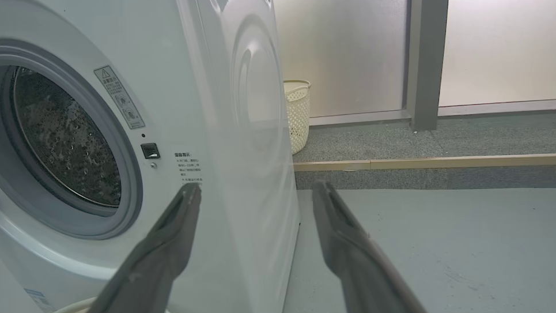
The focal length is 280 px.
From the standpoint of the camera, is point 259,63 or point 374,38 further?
point 374,38

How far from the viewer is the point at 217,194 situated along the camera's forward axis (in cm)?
36.5

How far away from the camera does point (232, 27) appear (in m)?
0.397

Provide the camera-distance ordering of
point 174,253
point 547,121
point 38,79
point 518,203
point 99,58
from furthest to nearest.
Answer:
point 547,121
point 518,203
point 38,79
point 99,58
point 174,253

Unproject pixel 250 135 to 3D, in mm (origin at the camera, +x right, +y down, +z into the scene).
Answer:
(-46, -35, 474)

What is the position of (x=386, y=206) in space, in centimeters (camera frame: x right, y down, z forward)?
(36.0, 16.6, 97.7)

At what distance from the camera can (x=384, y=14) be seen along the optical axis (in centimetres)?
110.9

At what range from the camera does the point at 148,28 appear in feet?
0.928

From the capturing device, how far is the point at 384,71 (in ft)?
3.984

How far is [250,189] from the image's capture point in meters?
0.464

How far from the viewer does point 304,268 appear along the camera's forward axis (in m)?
0.780

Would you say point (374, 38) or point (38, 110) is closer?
point (38, 110)

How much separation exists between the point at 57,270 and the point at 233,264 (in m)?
0.384

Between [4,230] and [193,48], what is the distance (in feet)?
1.827

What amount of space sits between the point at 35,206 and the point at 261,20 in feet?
1.804

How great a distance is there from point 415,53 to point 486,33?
0.920ft

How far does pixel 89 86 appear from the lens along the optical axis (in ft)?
1.136

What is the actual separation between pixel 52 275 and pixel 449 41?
143.7cm

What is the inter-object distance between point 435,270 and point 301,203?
17.85 inches

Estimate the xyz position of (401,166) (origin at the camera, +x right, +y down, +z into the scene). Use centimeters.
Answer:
(42.6, 3.3, 101.6)

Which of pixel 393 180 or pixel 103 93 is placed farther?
pixel 393 180

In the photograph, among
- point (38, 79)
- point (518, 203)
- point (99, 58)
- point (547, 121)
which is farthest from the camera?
point (547, 121)

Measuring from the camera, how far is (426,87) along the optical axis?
3.609ft
